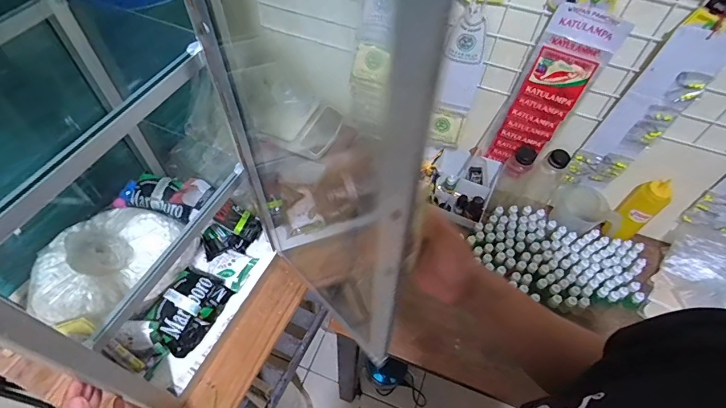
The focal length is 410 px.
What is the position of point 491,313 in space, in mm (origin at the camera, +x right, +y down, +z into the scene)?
(136, 116, 437)

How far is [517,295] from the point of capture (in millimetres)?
442

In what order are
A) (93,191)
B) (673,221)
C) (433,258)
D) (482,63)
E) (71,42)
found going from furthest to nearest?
(93,191) > (673,221) > (482,63) > (71,42) > (433,258)

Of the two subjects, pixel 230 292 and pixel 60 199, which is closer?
pixel 230 292

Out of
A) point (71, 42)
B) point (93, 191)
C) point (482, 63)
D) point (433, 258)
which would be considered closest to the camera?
point (433, 258)

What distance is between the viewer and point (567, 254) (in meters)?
0.885

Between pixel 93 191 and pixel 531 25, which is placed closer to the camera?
pixel 531 25

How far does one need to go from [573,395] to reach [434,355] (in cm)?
51.8

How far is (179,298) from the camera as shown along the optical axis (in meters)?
0.660

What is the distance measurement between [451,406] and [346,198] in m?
0.979

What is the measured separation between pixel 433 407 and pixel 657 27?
4.077ft

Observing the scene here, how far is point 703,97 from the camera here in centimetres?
66.2

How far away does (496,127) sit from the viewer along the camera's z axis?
88.2cm

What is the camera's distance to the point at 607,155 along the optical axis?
826 millimetres

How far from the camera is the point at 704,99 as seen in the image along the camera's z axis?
2.188ft

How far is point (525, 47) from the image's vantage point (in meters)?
0.736

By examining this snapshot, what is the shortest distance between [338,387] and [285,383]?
1.241ft

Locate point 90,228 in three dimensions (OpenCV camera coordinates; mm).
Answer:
(-429, 39, 648)

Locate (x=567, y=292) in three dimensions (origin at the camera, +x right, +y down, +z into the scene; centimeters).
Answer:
(42.0, 18.1, 84.6)

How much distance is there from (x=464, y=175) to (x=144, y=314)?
0.727 metres

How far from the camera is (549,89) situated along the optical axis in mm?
747

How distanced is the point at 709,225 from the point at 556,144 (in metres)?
0.357

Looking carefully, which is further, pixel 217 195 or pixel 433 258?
pixel 217 195
